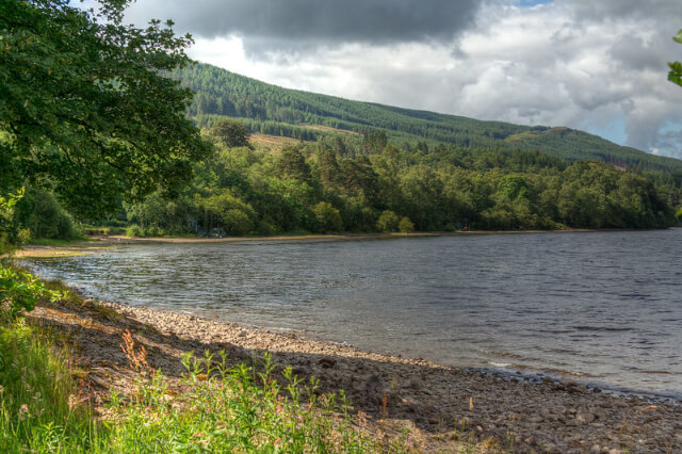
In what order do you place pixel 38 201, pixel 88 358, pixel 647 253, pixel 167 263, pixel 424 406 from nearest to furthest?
pixel 88 358
pixel 424 406
pixel 167 263
pixel 38 201
pixel 647 253

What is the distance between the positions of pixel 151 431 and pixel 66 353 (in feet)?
12.7

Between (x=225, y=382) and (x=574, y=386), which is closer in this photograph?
(x=225, y=382)

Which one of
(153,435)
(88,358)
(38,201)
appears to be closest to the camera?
(153,435)

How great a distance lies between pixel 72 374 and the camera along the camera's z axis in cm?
747

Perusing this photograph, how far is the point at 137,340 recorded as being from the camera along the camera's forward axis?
38.8 feet

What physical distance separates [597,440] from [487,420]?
2.04 m

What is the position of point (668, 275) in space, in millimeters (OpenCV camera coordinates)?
(30273, 4479, 45156)

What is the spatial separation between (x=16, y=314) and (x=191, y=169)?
25.9 ft

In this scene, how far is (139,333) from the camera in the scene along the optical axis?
1315cm

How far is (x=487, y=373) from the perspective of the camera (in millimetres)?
15352

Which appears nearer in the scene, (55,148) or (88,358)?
(88,358)

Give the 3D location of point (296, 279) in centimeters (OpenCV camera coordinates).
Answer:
(-354, 422, 3909)

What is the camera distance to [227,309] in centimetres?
2578

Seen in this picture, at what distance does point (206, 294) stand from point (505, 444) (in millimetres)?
24836

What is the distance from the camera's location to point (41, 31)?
40.9ft

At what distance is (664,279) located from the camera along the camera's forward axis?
1655 inches

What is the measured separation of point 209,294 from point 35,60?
22960 mm

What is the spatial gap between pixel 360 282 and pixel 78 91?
27.4 meters

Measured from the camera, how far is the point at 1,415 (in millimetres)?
5297

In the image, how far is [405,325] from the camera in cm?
2270

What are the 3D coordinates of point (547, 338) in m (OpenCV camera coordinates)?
(8.63, 4.66, 20.45)

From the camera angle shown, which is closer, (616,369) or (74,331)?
(74,331)
